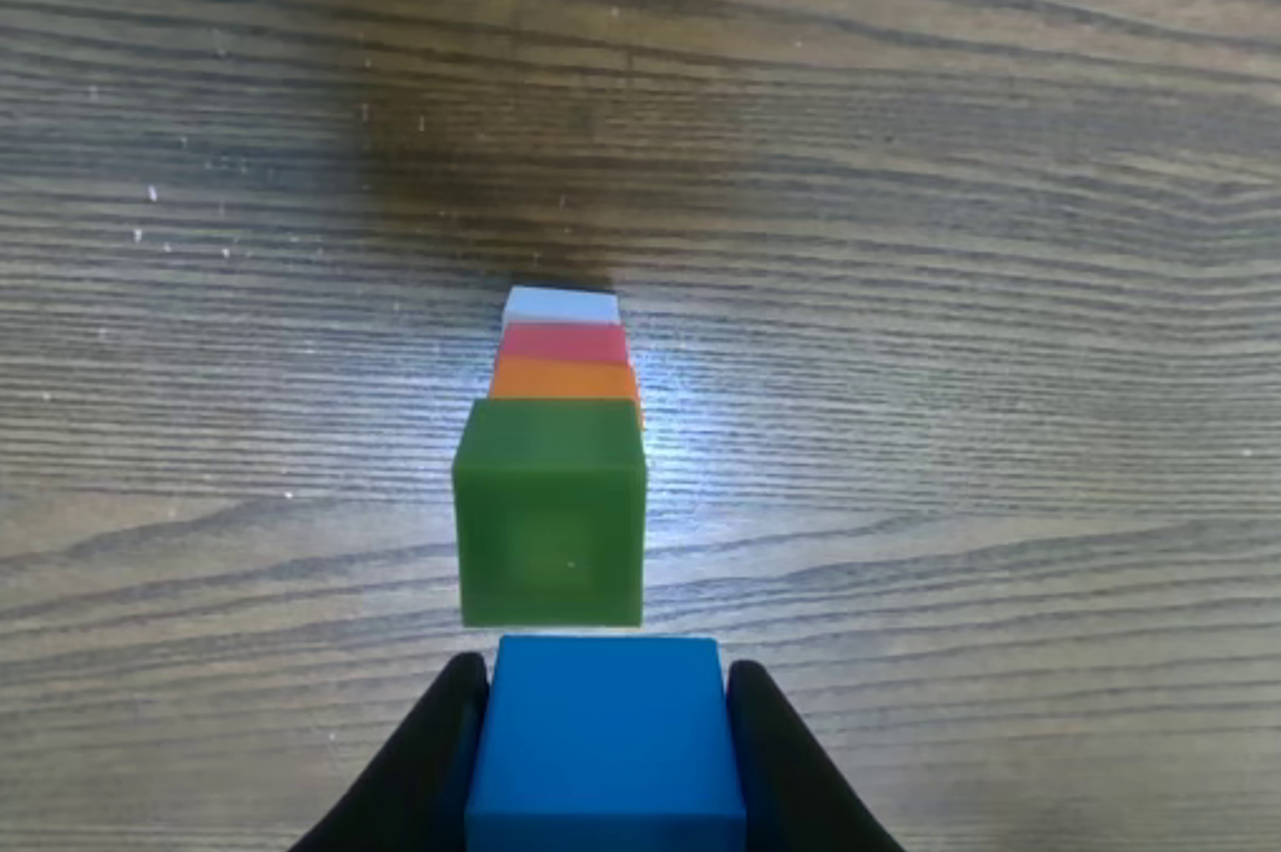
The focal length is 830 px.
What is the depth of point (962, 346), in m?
0.21
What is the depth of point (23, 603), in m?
0.23
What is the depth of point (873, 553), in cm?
23.3
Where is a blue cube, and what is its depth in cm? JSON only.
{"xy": [608, 807], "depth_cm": 7.0}
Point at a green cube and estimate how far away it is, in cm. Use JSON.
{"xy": [550, 452], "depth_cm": 11.6}
